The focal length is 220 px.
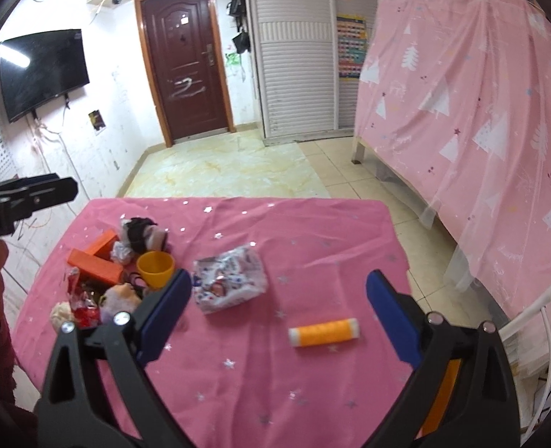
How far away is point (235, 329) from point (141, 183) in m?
2.228

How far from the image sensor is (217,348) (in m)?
0.171

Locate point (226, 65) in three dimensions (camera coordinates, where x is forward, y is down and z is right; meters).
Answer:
(1.963, -1.738, -0.557)

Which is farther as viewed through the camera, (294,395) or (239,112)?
(239,112)

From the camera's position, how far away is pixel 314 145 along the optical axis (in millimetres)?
2070

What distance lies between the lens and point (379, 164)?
5.218 ft

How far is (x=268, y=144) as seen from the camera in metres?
2.139

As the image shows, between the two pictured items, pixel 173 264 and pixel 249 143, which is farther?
pixel 249 143

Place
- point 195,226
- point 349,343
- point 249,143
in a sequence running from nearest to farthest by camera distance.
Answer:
point 349,343 → point 195,226 → point 249,143

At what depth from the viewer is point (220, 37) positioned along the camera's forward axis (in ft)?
5.610

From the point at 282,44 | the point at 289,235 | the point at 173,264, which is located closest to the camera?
the point at 173,264

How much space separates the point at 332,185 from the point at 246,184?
2.136ft

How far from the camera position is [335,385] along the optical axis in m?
0.140

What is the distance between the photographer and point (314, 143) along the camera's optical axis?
210.0 cm

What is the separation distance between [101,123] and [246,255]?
7.129 ft

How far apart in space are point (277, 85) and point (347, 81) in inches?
28.25

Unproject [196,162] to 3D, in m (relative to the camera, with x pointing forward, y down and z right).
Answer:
(2.047, -0.600, -0.783)

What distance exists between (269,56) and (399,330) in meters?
2.077

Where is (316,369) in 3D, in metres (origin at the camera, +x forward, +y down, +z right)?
(0.153, 0.121, 0.033)

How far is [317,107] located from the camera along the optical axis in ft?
6.356

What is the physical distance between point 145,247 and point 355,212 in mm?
267

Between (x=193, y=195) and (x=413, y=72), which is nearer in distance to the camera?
(x=413, y=72)

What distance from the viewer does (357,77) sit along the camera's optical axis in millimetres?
1768
